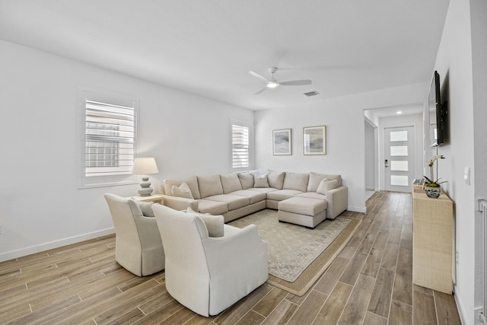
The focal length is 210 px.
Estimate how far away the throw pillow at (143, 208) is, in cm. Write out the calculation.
Endpoints: (130, 198), (154, 216)
Actual size ≈ 34.0 cm
Apparent size = sqrt((154 - 130)^2 + (216 - 198)^2) = 30 px
Distance from the camera = focal length * actual size / apparent size = 210 * 34.0 / 30 = 238.0 cm
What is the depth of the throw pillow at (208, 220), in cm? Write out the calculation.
Endpoints: (183, 211), (224, 221)
Actual size ≈ 38.0 cm
Apparent size = sqrt((224 - 183)^2 + (221 - 211)^2) = 42 px
Distance from the camera = focal length * actual size / apparent size = 210 * 38.0 / 42 = 190.0 cm
